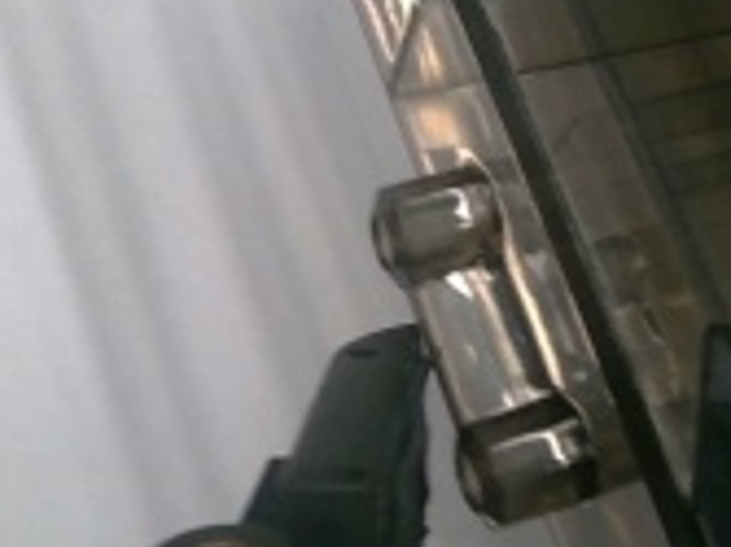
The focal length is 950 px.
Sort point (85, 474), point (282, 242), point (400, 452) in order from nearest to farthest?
point (400, 452) → point (85, 474) → point (282, 242)

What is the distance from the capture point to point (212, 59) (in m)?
0.199

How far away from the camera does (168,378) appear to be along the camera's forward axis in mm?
175

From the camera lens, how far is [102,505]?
0.166 meters

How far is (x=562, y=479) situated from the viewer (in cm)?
9.5

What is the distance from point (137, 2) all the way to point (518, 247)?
12.4 cm

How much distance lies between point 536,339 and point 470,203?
1.7 cm

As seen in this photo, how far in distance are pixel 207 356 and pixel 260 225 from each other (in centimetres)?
2.8

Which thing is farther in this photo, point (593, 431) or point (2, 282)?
point (2, 282)

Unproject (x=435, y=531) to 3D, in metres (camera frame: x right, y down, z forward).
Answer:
(0.013, 0.047, 0.171)

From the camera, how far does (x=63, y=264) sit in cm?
18.0

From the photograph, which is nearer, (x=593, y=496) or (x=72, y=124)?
(x=593, y=496)

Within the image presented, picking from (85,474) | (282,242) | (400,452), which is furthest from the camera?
(282,242)

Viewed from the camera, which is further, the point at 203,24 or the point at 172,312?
the point at 203,24

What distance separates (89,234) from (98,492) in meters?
0.048

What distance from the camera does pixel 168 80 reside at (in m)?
0.196

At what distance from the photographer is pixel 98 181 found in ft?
0.612

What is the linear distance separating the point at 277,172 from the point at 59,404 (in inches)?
2.34

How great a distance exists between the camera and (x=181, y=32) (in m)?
0.200

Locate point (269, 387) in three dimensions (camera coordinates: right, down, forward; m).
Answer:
(-0.017, 0.021, 0.177)

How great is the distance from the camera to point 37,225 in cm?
18.2

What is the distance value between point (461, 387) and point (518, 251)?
0.018 meters

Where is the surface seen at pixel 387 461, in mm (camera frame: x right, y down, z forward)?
(2, 15, 77)
